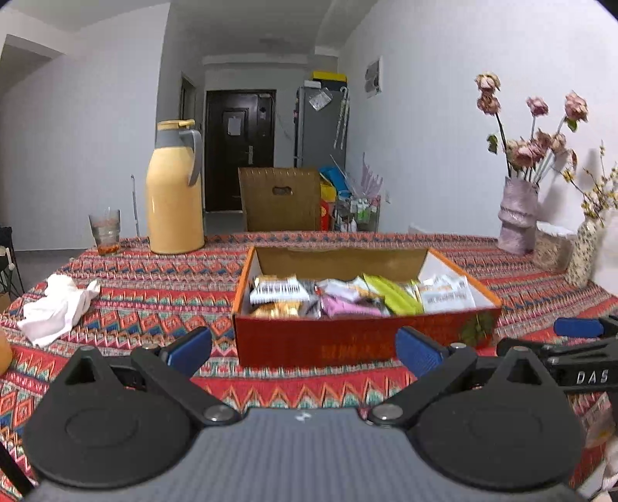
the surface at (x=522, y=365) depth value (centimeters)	7
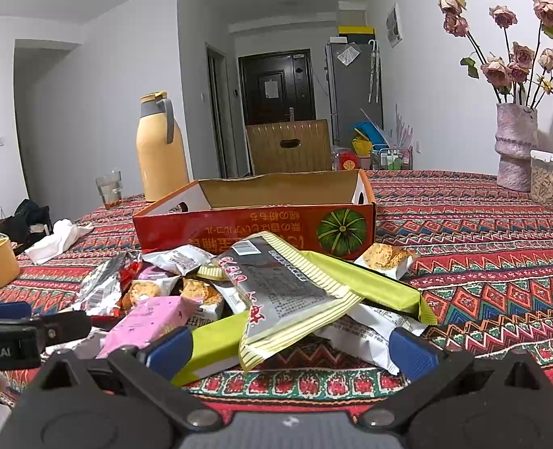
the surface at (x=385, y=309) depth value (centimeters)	22
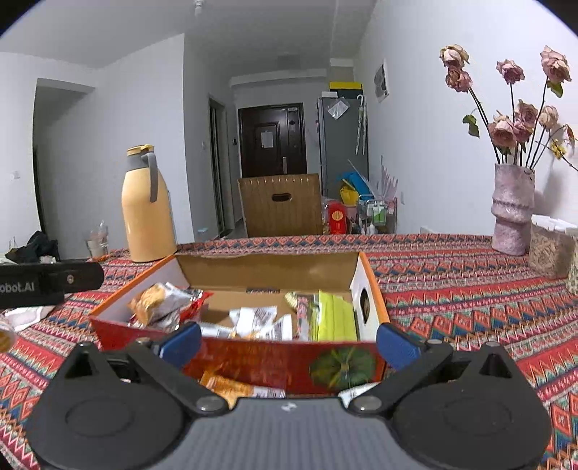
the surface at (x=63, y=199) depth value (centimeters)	272
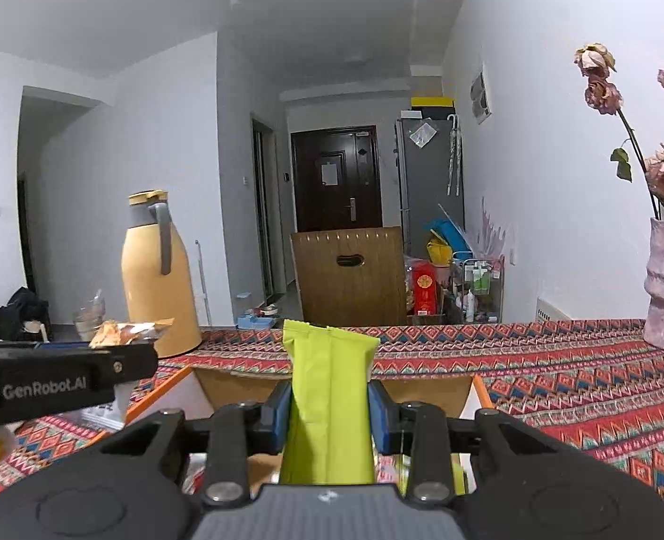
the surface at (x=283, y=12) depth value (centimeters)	234
